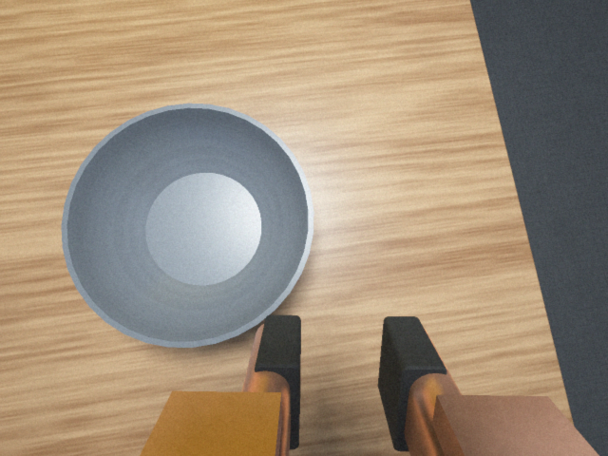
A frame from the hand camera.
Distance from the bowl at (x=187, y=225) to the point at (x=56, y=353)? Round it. 11 cm
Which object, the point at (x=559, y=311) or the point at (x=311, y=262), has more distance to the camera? the point at (x=559, y=311)
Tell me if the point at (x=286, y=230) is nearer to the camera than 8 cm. no
